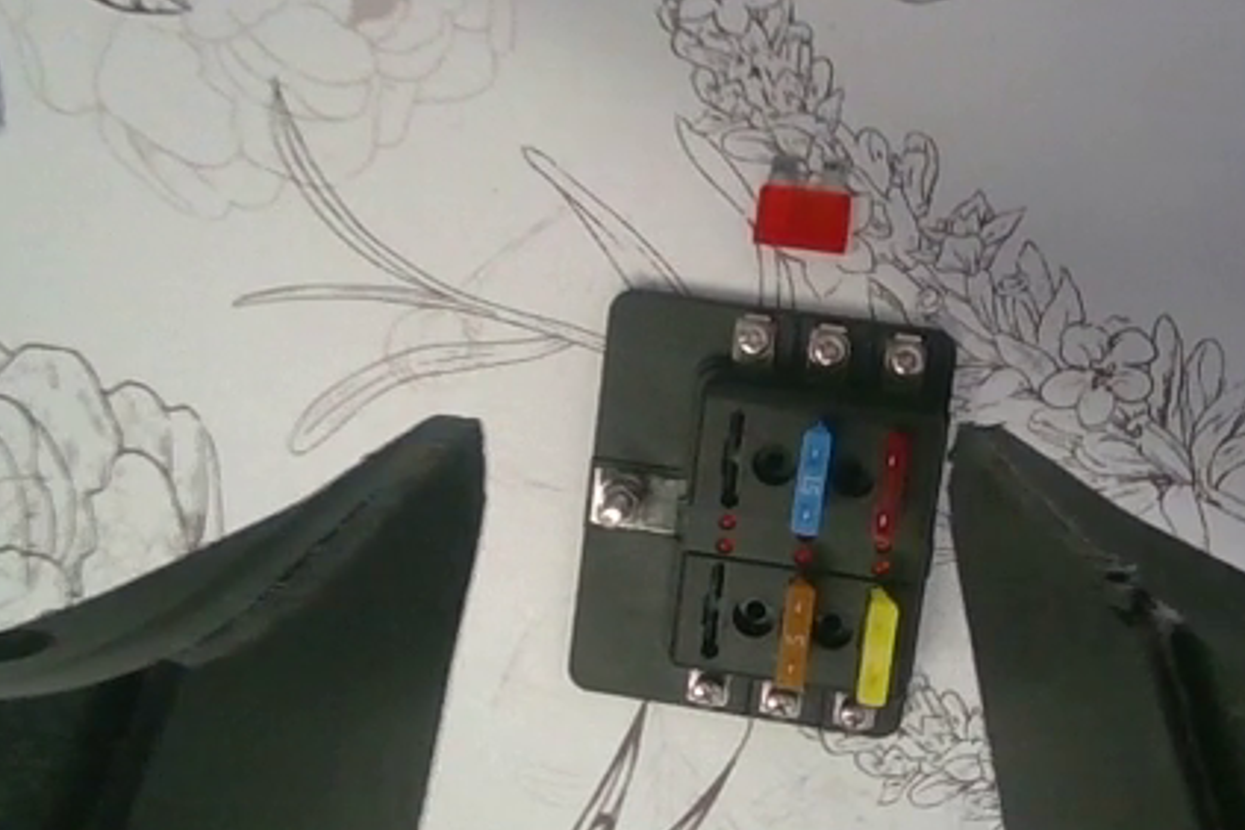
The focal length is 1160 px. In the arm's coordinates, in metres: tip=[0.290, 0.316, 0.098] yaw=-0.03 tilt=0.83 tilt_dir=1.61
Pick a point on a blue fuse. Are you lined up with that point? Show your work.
Blue fuse: pixel (819, 442)
Where the gripper would land if it went straight down: (735, 385)
Offset right in the picture ≈ 0.016 m
Offset up in the picture ≈ -0.010 m
Picture right, in the arm's axes = (cos(yaw), sin(yaw)) = (cos(-0.03), sin(-0.03)) = (1.000, -0.030)
Picture up, in the arm's axes = (-sin(yaw), cos(yaw)) = (0.030, 1.000)
Move = offset right × picture right + offset up × picture up = 0.016 × (1.000, -0.030) + (-0.010) × (0.030, 1.000) = (0.016, -0.010) m
Target = tip + move = (0.290, 0.316) + (0.016, -0.010) = (0.306, 0.306) m
Distance to move = √(0.016² + (-0.010)²) = 0.019 m
Lined up (within 0.02 m)? 0.019 < 0.02, so yes
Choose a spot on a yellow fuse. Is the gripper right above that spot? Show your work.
Yellow fuse: pixel (884, 619)
Where the gripper would land if it went straight down: (735, 385)
Offset right in the picture ≈ 0.028 m
Offset up in the picture ≈ -0.042 m
Picture right, in the arm's axes = (cos(yaw), sin(yaw)) = (cos(-0.03), sin(-0.03)) = (1.000, -0.030)
Picture up, in the arm's axes = (-sin(yaw), cos(yaw)) = (0.030, 1.000)
Move = offset right × picture right + offset up × picture up = 0.028 × (1.000, -0.030) + (-0.042) × (0.030, 1.000) = (0.027, -0.043) m
Target = tip + move = (0.290, 0.316) + (0.027, -0.043) = (0.317, 0.273) m
Distance to move = √(0.027² + (-0.043)²) = 0.051 m
Lined up (within 0.02 m)? 0.051 ≥ 0.02, so no
